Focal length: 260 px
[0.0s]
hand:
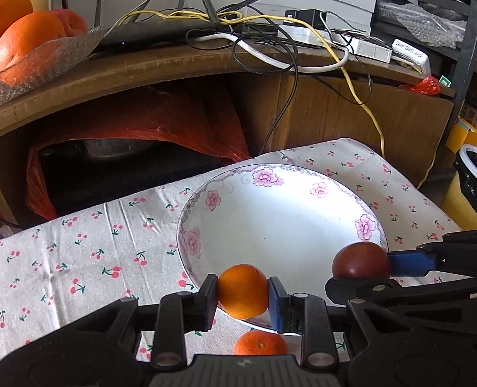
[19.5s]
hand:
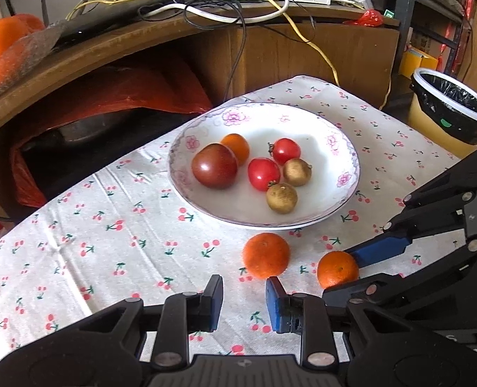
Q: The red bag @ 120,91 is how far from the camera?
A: approx. 12.6 in
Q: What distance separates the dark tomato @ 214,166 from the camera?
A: approx. 8.6 in
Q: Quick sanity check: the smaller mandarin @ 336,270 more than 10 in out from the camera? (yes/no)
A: no
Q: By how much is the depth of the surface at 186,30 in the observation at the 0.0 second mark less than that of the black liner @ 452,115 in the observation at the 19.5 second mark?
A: 4.3 in
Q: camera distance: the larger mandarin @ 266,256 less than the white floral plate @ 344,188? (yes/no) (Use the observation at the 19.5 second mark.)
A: yes
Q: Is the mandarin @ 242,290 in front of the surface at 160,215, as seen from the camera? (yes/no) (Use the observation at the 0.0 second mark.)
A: yes
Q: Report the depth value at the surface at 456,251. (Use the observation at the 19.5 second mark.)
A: approx. 3.3 in
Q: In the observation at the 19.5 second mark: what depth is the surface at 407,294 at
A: approx. 3.7 in
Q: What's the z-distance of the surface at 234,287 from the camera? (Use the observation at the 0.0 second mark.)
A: approx. 5.2 in
